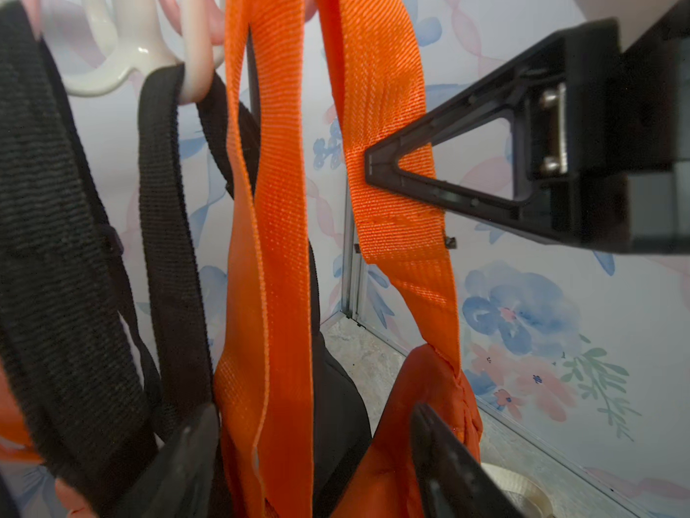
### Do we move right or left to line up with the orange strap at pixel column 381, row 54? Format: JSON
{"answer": "right"}

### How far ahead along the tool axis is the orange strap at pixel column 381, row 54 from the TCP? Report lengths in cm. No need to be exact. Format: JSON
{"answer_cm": 8}

